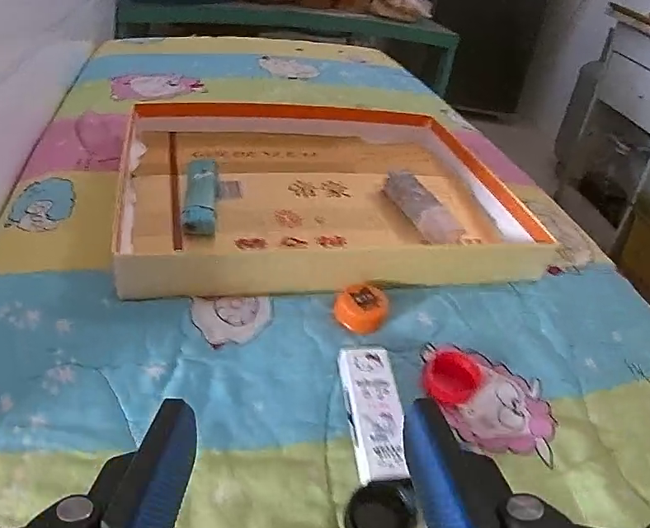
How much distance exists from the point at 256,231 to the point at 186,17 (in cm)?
85.7

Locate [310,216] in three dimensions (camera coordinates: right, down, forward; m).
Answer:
(-0.010, -0.035, 0.368)

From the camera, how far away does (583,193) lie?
1579mm

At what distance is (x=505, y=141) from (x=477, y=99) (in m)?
0.28

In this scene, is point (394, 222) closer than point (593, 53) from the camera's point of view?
Yes

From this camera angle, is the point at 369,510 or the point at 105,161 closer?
the point at 369,510

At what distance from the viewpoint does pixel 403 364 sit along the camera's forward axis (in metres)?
0.27

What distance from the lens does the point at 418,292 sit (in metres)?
0.32

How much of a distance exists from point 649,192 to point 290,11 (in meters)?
1.12

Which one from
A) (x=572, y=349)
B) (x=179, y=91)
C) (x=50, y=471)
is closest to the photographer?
(x=50, y=471)

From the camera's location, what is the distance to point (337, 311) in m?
0.29

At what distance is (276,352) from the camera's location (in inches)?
10.37

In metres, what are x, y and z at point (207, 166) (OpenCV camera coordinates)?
(-0.089, -0.074, 0.373)

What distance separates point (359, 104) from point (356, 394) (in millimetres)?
443

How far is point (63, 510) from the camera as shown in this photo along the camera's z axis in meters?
0.07

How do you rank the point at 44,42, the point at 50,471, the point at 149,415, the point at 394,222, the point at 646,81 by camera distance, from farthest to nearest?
1. the point at 646,81
2. the point at 44,42
3. the point at 394,222
4. the point at 149,415
5. the point at 50,471

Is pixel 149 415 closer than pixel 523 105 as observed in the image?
Yes

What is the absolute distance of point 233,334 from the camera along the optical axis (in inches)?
10.51

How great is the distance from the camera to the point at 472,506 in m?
0.08

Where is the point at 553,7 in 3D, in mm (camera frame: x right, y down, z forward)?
(1149, -1278, 2106)

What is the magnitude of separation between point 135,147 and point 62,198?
96mm

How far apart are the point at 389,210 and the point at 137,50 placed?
52.6 cm

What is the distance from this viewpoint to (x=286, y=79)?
635 millimetres
